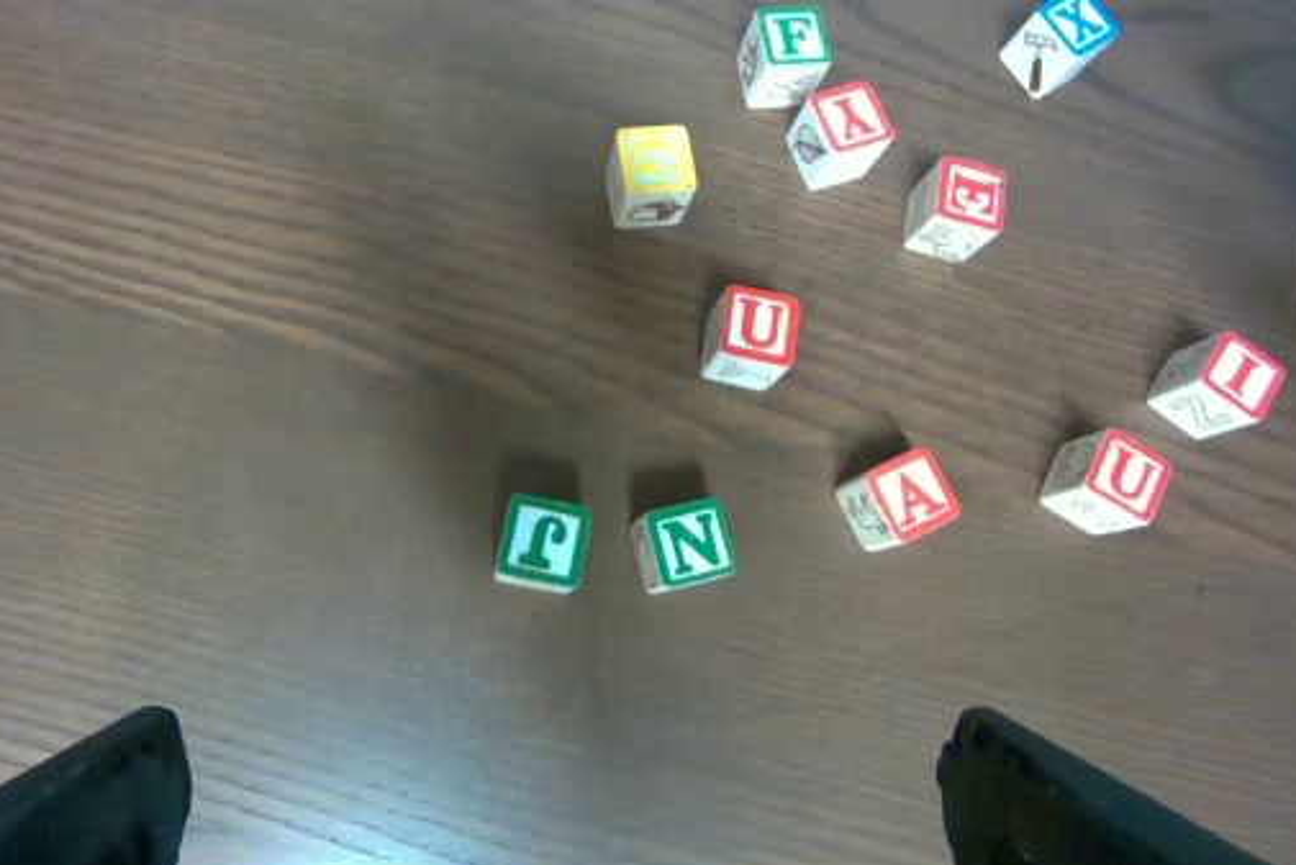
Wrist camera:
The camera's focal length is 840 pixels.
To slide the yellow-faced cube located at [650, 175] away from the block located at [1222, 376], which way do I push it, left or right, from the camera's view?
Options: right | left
left
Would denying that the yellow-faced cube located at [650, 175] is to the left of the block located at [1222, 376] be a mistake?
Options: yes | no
yes
